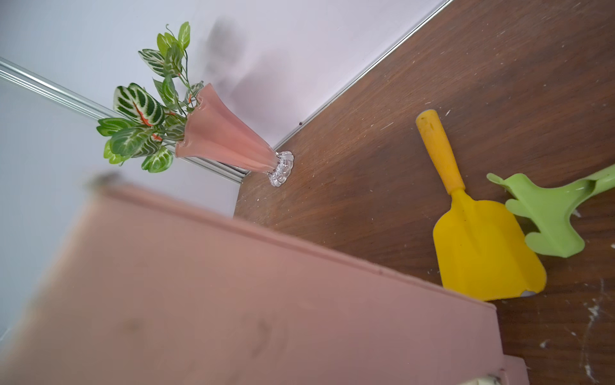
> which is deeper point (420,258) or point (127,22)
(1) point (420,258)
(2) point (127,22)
2
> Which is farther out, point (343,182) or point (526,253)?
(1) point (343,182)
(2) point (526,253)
1
